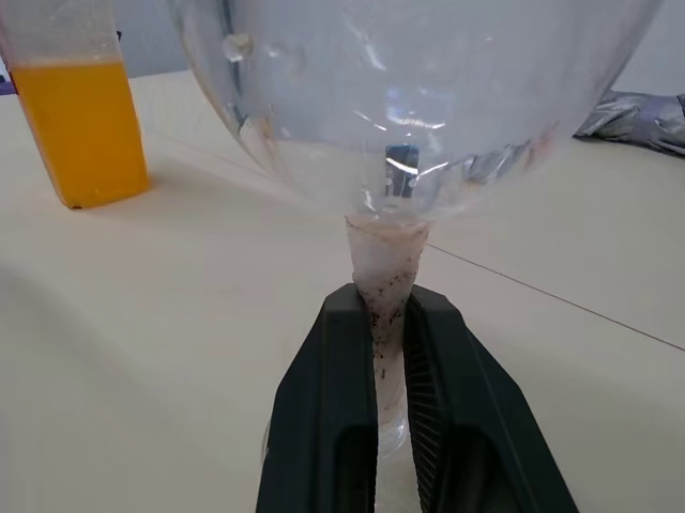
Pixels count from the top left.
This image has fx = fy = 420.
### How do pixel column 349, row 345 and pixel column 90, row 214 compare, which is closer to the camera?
pixel column 349, row 345

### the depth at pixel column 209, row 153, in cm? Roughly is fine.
35 cm

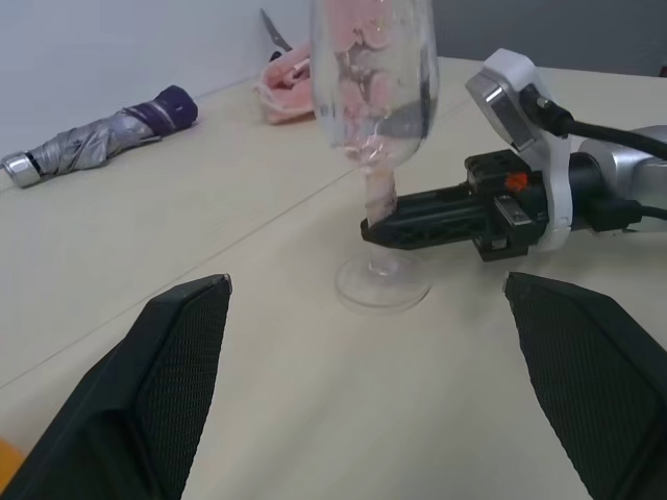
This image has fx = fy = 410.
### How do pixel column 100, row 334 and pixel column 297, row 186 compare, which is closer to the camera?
pixel column 100, row 334

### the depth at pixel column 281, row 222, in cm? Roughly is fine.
36 cm

